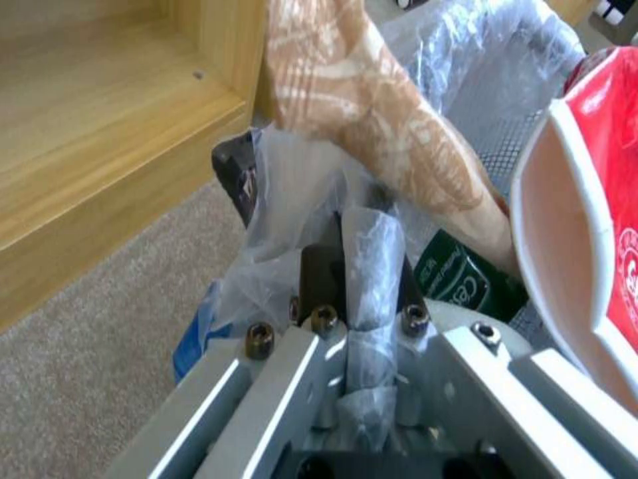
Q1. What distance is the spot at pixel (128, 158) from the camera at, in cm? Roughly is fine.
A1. 36 centimeters

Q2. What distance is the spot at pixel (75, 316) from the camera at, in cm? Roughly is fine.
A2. 36 centimeters

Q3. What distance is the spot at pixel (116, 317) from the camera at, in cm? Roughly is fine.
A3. 37 centimeters

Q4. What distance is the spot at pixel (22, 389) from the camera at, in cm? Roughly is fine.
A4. 31 centimeters

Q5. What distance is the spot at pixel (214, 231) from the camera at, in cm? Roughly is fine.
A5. 47 centimeters

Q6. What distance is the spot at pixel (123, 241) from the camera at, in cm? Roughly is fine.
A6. 41 centimeters

